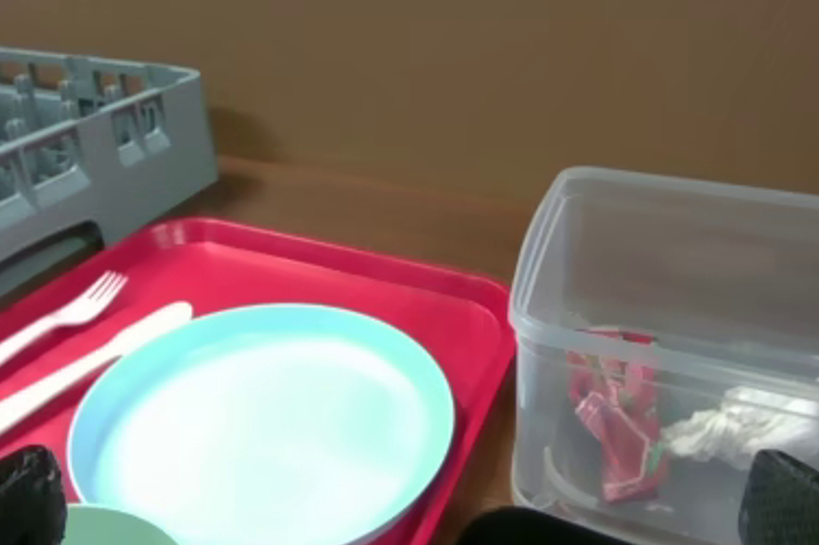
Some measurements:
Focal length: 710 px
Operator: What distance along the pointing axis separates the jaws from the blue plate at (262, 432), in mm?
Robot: 209 mm
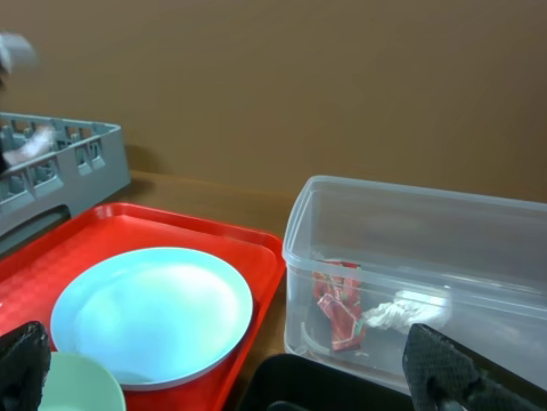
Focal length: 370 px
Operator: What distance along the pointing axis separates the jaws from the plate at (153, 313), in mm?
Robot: 212 mm
